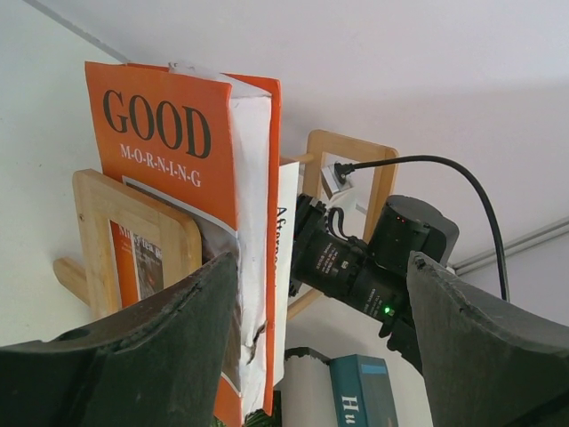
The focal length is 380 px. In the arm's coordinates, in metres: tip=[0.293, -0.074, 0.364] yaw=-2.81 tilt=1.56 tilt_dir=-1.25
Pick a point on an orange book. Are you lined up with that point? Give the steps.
Orange book: at (186, 120)
Where the gripper would land, going straight down: (69, 409)
Offset right in the image ≈ -0.048 m, after correcting for the viewing angle (in raw pixels, the point is right of the landing spot)
Offset up in the image ≈ 0.115 m
Image right, in the arm's axes = (cos(yaw), sin(yaw)) = (cos(-2.81), sin(-2.81)) = (-0.946, -0.326)
Image up, in the arm's axes = (-sin(yaw), cos(yaw)) = (0.326, -0.946)
Move = offset right × image right + offset up × image up = -0.048 × (-0.946, -0.326) + 0.115 × (0.326, -0.946) = (0.083, -0.093) m
Target = tip + move = (0.293, -0.074) + (0.083, -0.093) = (0.376, -0.167) m
Distance to move = √(0.083² + (-0.093)²) = 0.125 m
Lined up (within 0.02 m)? 0.125 ≥ 0.02, so no
